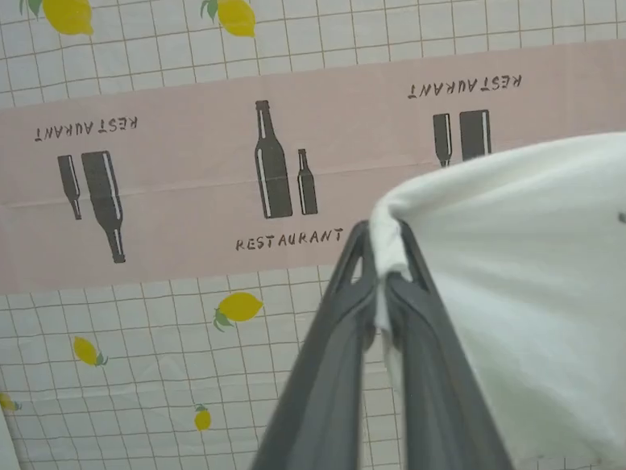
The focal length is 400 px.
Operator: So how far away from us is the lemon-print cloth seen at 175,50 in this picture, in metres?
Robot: ~0.600 metres
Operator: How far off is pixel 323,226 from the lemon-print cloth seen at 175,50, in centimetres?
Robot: ~34.7 centimetres
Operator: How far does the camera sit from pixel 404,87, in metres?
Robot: ~0.569 metres
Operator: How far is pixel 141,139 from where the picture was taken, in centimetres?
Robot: ~63.9 centimetres
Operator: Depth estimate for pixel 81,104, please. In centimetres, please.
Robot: ~63.8 centimetres
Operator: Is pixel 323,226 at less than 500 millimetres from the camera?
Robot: No
